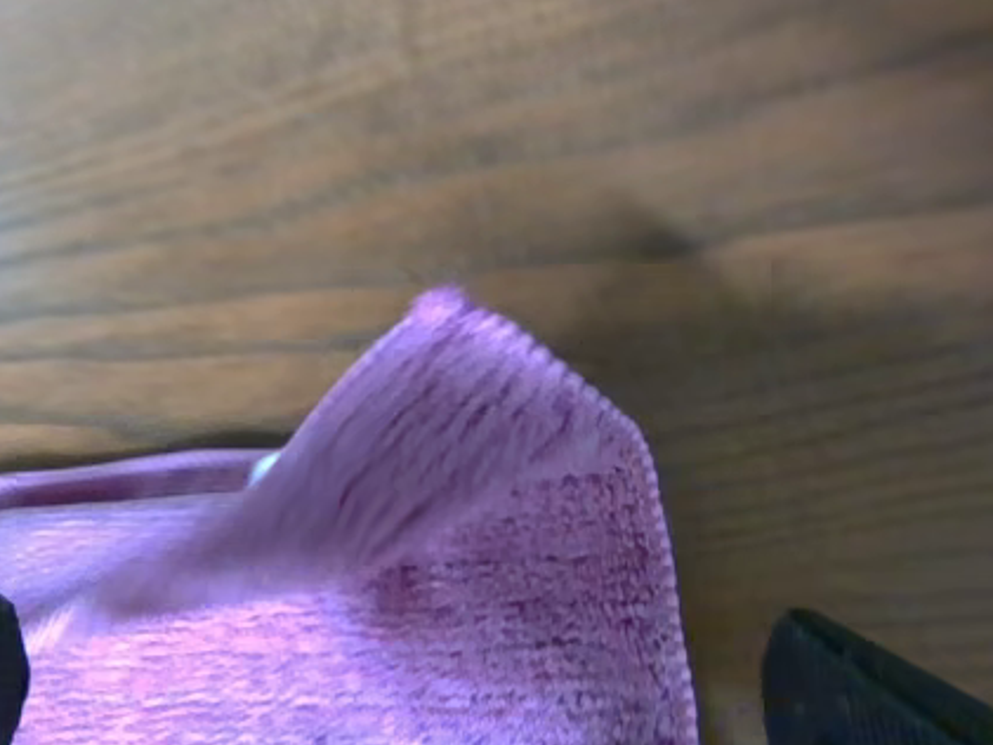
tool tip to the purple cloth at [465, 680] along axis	29 millimetres
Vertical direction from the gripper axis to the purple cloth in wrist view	Down
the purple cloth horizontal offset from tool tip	Right by 14 millimetres
